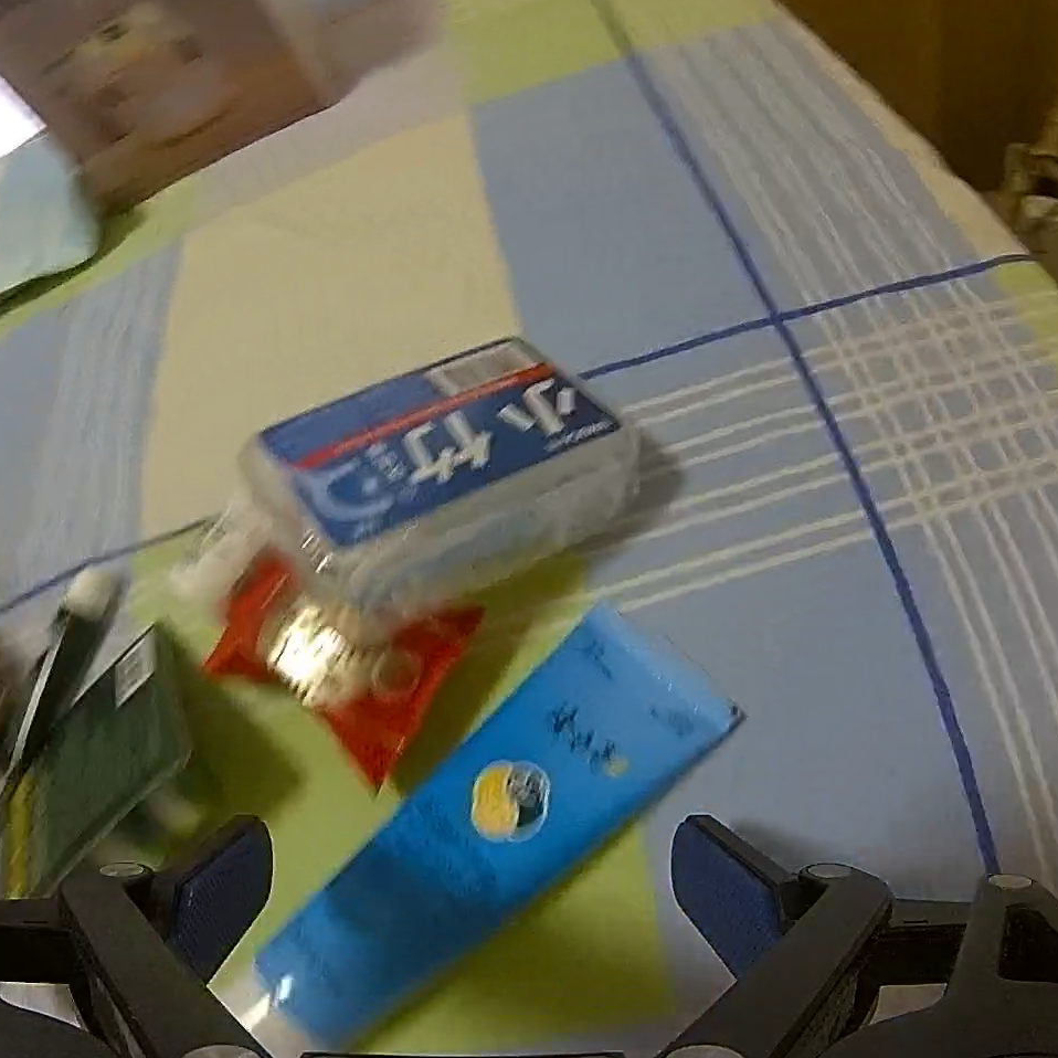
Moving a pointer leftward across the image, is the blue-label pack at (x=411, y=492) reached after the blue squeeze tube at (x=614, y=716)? Yes.
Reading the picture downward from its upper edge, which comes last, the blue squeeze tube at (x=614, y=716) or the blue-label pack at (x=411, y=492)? The blue squeeze tube.
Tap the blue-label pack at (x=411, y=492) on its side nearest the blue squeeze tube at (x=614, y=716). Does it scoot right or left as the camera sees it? Left.
